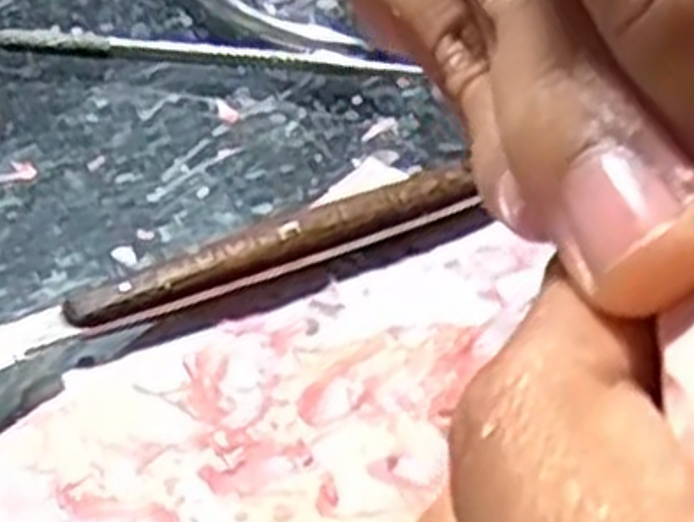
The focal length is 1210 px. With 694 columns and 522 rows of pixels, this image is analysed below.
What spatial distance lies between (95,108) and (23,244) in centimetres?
4.5

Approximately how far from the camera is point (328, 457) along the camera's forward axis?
0.18 m

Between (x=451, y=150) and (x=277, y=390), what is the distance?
7.6 centimetres

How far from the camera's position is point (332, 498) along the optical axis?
0.17m

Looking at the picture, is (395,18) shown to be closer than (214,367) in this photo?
Yes

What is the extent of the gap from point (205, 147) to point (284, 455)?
3.32 inches

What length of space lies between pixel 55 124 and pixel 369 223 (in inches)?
3.11

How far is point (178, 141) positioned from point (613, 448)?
0.18m

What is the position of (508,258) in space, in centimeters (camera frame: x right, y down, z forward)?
(2.8, -0.1, 21.6)

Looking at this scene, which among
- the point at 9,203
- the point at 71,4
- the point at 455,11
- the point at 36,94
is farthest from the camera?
the point at 71,4

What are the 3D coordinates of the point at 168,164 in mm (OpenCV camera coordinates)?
(-36, -19, 240)

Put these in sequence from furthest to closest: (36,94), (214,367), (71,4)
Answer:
(71,4) > (36,94) > (214,367)

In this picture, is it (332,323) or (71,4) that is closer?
(332,323)

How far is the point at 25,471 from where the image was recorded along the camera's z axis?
17.8 cm

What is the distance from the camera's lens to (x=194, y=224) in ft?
0.74

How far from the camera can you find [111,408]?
18.7 cm

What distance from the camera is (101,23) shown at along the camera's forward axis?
0.29 m

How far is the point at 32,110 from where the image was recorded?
0.844 ft

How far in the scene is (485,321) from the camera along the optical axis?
0.20 meters

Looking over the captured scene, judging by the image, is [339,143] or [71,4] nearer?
[339,143]

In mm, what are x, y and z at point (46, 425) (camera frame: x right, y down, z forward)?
(-45, 25, 184)

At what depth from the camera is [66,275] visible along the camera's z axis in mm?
215
